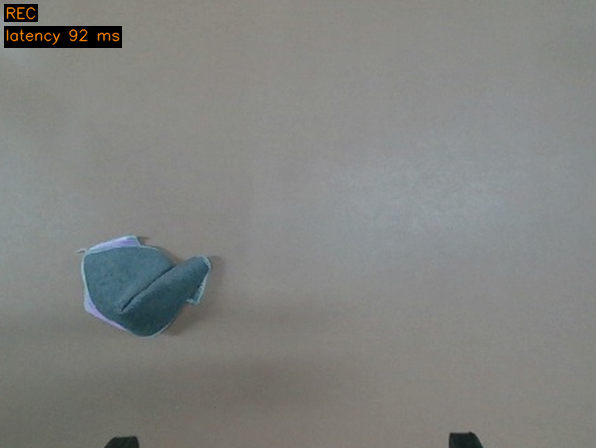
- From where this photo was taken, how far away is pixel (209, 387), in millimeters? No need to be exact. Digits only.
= 643
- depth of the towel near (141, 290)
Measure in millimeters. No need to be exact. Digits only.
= 599
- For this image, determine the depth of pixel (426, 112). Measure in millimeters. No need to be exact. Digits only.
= 634
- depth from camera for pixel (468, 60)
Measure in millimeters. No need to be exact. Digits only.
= 633
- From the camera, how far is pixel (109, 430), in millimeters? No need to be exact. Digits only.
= 651
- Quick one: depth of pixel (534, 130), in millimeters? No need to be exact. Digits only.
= 622
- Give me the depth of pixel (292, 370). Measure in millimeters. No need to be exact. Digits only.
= 636
